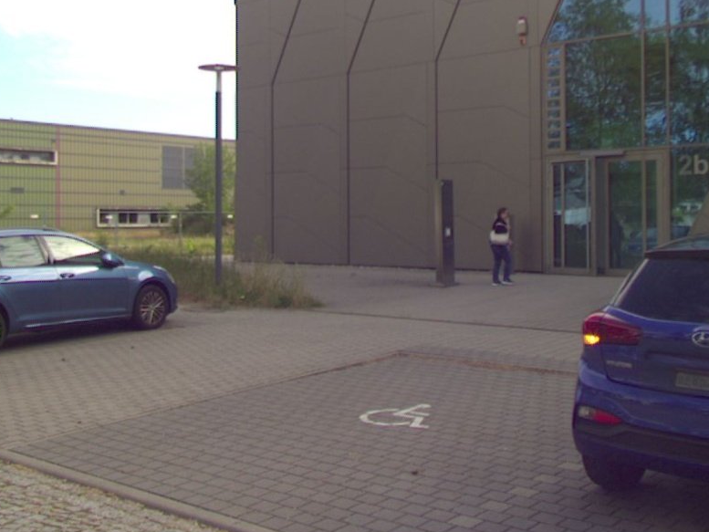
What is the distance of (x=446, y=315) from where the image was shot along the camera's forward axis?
1371 cm

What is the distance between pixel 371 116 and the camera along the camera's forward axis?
22.9m

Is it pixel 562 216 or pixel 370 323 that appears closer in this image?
pixel 370 323

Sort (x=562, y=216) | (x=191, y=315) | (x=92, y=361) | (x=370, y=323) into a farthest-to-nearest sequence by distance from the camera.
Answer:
(x=562, y=216) → (x=191, y=315) → (x=370, y=323) → (x=92, y=361)

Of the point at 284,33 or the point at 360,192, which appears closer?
the point at 360,192

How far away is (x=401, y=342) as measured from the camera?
36.4 feet

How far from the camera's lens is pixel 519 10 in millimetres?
20242

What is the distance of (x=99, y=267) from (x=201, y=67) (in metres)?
5.51

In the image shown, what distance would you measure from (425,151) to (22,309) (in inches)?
502

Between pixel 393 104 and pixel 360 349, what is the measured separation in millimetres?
12881

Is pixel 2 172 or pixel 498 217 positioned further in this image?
pixel 2 172

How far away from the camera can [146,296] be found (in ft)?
41.3

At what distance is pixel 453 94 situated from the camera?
21.4 metres

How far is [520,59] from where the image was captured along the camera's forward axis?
20281 mm

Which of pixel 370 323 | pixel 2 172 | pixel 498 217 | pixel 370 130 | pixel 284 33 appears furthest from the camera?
pixel 2 172

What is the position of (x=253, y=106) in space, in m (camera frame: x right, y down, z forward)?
(-2.88, -4.38, 25.41)

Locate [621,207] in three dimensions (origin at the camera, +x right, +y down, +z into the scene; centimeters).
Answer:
(547, -119, 1900)

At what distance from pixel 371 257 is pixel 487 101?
4903mm

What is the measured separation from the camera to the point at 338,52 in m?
23.5

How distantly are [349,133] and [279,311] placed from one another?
9757mm

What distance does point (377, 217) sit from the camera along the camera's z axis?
2283 centimetres

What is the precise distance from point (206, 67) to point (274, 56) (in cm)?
896

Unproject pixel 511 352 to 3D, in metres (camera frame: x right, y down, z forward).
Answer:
(1.72, 0.92, 10.20)
